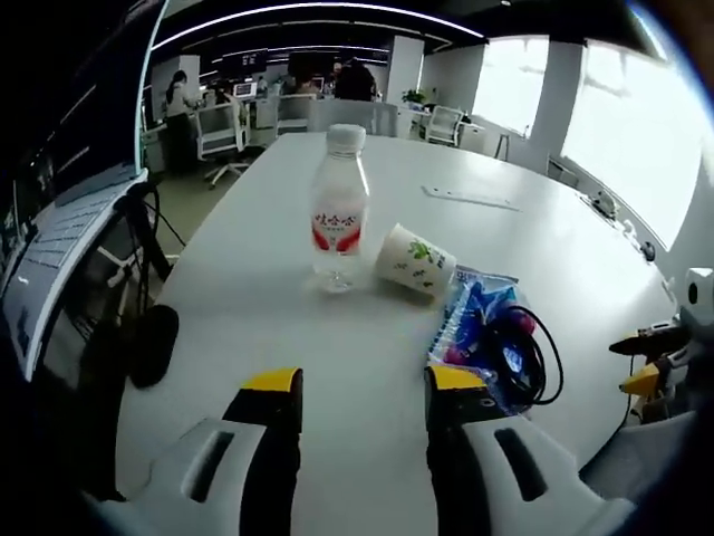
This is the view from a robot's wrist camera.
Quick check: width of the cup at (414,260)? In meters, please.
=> 0.056 m wide.
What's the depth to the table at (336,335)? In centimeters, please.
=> Somewhere near 22.7 cm.
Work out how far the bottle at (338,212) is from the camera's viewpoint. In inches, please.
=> I'd estimate 7.7 in.
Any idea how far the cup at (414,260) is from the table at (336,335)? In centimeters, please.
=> About 11.2 cm, straight-line.
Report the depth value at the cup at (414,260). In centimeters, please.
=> The depth is 24.5 cm.
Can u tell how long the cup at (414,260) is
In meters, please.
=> Around 0.082 m, longest side.
